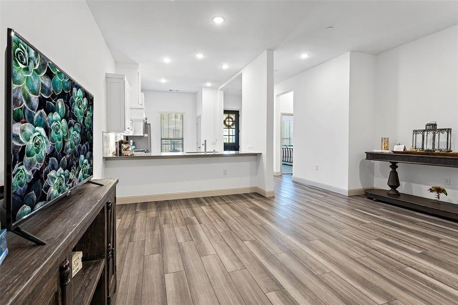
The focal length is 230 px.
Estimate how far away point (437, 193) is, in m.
3.459
